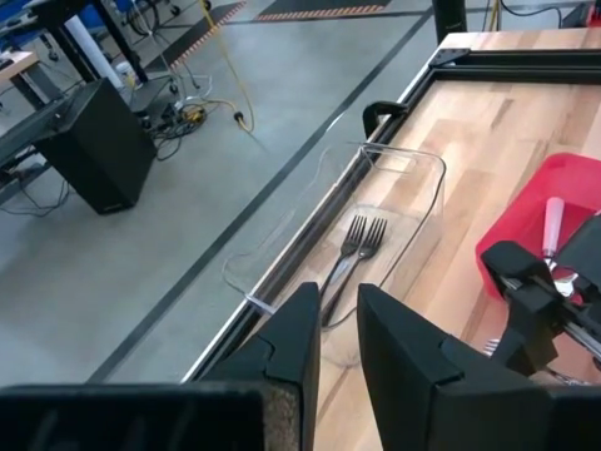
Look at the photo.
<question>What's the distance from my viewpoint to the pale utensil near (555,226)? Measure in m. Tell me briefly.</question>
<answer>Around 0.47 metres.</answer>
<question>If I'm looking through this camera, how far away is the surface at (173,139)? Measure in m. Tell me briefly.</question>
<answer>About 2.86 metres.</answer>
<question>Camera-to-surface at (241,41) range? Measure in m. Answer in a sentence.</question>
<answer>That's 3.76 metres.</answer>
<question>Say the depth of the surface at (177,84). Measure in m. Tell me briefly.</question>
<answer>About 3.44 metres.</answer>
